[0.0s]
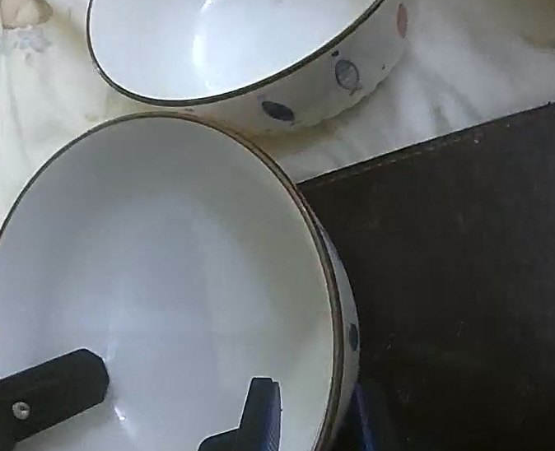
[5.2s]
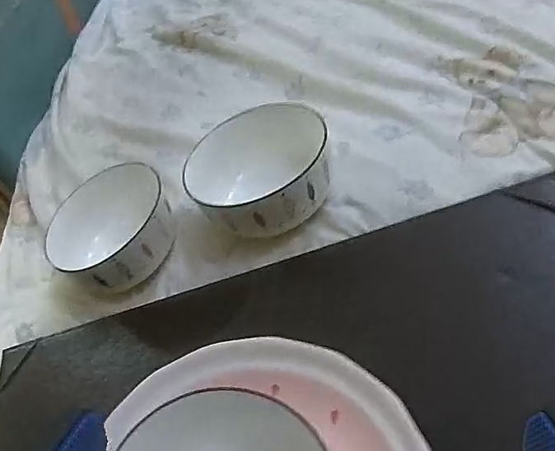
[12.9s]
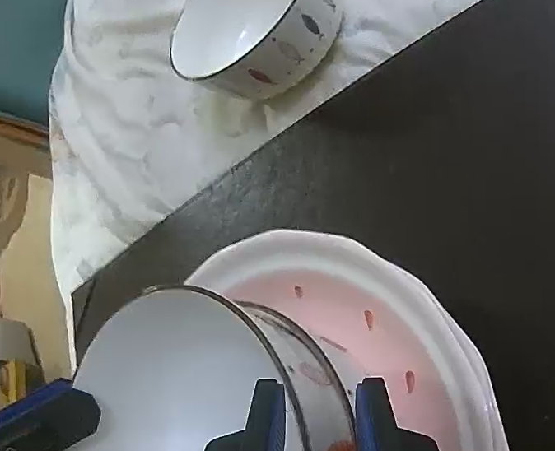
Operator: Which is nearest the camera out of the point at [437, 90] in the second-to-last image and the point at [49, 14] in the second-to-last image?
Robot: the point at [437, 90] in the second-to-last image
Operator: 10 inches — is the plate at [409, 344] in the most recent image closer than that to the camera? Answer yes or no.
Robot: yes
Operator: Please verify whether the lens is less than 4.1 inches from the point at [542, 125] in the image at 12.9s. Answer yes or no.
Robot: no
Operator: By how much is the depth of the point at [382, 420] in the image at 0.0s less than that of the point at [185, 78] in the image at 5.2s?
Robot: 18.7 inches
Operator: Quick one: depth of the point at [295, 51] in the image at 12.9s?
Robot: 10.5 inches
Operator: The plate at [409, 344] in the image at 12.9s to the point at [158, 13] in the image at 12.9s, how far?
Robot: 15.9 inches
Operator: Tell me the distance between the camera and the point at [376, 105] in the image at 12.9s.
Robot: 10.0 inches
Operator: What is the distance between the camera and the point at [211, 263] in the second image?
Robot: 15.1 inches
